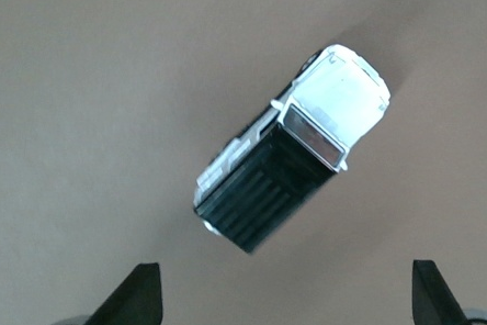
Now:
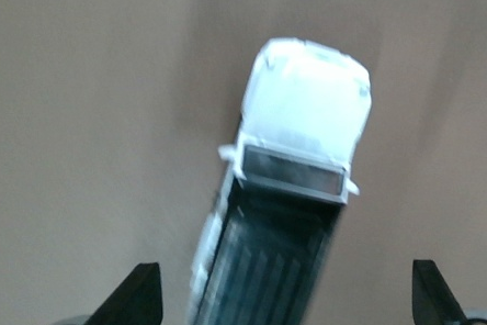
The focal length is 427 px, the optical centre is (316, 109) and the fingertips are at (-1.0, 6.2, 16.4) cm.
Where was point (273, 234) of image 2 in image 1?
[282, 169]
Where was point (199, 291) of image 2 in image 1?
[211, 185]
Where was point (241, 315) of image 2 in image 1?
[234, 212]
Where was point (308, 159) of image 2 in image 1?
[326, 133]
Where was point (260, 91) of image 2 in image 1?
[315, 75]
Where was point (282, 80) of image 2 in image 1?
[334, 74]
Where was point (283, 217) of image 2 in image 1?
[294, 163]
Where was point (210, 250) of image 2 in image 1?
[235, 160]
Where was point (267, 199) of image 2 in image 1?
[290, 145]
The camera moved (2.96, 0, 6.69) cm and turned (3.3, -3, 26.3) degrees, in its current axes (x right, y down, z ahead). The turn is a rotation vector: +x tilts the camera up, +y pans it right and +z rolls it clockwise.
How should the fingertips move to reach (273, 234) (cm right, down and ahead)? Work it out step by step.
In image 1: (282, 169)
Lens distortion: small
With the camera's turn undone = (282, 169) rotated by (-3.3, 3, -26.3) degrees = (339, 197)
Parallax in x = 339 - 273 = 66 px
Pixels from centre = 339 - 316 = 23 px
Depth = (focal length * move right - pixels from centre * move ahead) / parallax = (427 * 2.96 - 23 * 6.69) / 66 = (1263.92 - 153.87) / 66 = 1110.05 / 66 = 16.8 cm
Right of the camera = (x - centre x) * depth / focal length = (273 - 316) * 16.8 / 427 = -1.7 cm
Down from the camera = (y - centre y) * depth / focal length = (234 - 109) * 16.8 / 427 = 4.9 cm
Offset = (right, down, depth) - fingertips = (-1.7, 4.9, 16.8) - (-1.0, 6.2, 16.4) = (-0.7, -1.3, 0.4) cm
Between the fingers? maybe
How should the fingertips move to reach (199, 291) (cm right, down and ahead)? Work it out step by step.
In image 1: (211, 185)
Lens distortion: small
With the camera's turn undone = (211, 185) rotated by (-3.3, 3, -26.3) degrees = (282, 243)
Parallax in x = 282 - 199 = 83 px
Pixels from centre = 282 - 316 = -34 px
Depth = (focal length * move right - pixels from centre * move ahead) / parallax = (427 * 2.96 - (-34) * 6.69) / 83 = (1263.92 - (-227.46)) / 83 = 1491.38 / 83 = 18.0 cm
Right of the camera = (x - centre x) * depth / focal length = (199 - 316) * 18.0 / 427 = -4.9 cm
Down from the camera = (y - centre y) * depth / focal length = (291 - 109) * 18.0 / 427 = 7.7 cm
Offset = (right, down, depth) - fingertips = (-4.9, 7.7, 18.0) - (-1.0, 6.2, 16.4) = (-3.9, 1.5, 1.6) cm
Between the fingers? maybe
